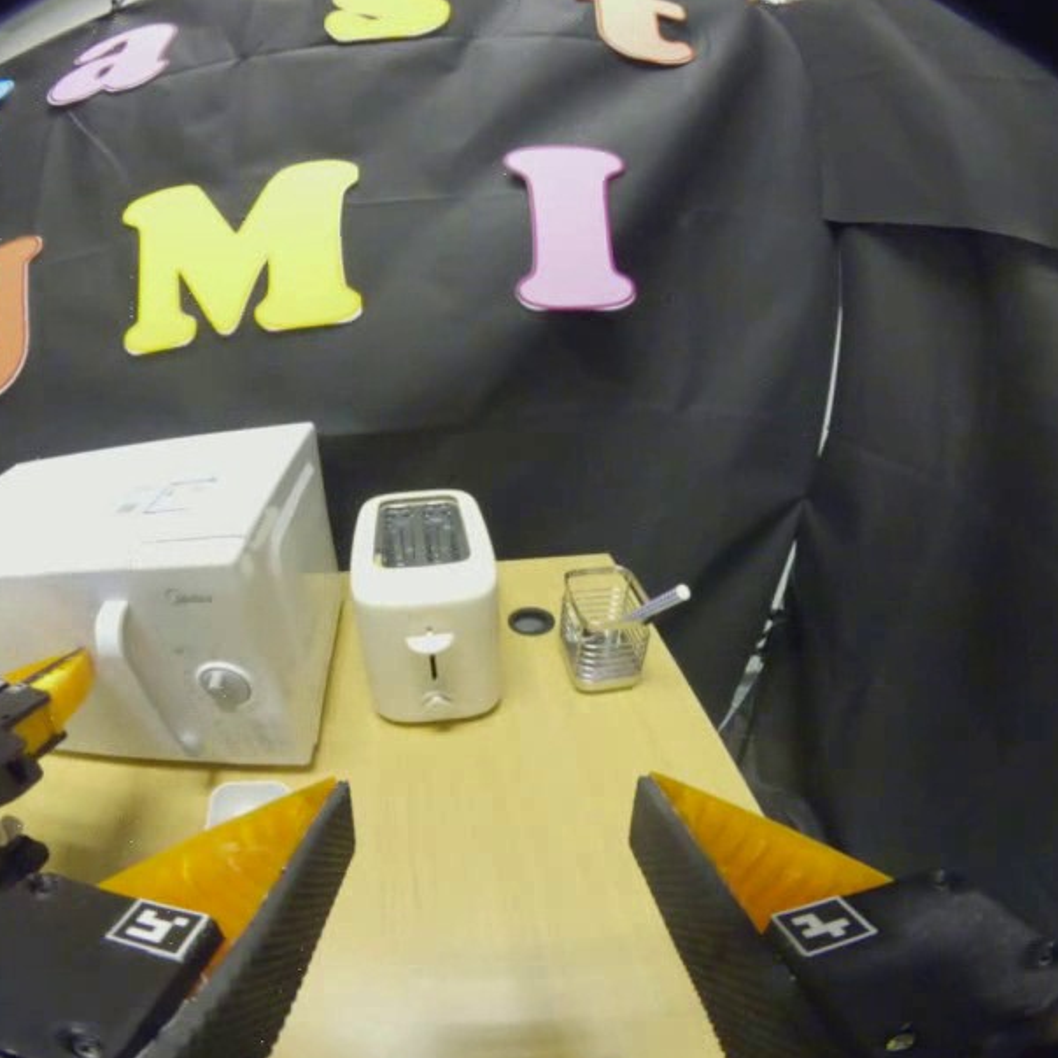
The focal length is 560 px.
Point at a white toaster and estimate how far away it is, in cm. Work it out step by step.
Pixel: (426, 603)
Opposite edges: (355, 613), (498, 600)
Size in pixels = sqrt((498 - 355)**2 + (613 - 600)**2) = 144 px
Actual size ~ 11.7 cm
Distance = focal length * actual size / size in pixels = 560 * 11.7 / 144 = 45.5 cm
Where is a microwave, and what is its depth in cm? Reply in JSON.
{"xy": [149, 594], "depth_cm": 32.9}
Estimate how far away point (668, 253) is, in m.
0.672
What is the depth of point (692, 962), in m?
0.081
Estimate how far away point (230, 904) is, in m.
0.079
